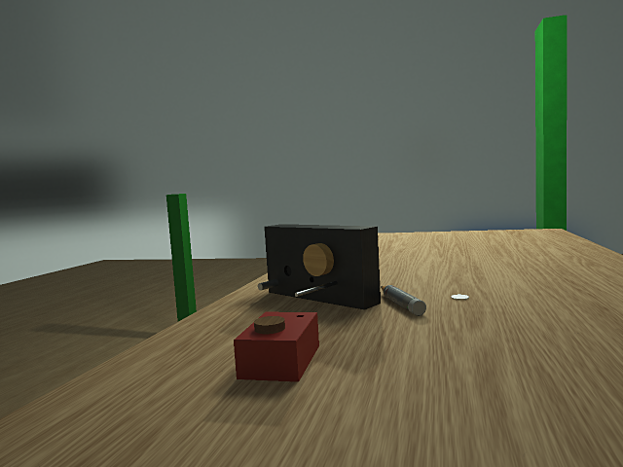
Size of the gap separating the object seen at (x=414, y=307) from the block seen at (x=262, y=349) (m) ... 0.125
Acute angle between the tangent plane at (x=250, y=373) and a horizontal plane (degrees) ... 90
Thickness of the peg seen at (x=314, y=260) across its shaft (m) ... 0.039
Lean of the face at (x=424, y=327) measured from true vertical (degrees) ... 90
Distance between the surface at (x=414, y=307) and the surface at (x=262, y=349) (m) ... 0.204
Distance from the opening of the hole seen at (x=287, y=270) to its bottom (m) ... 0.005
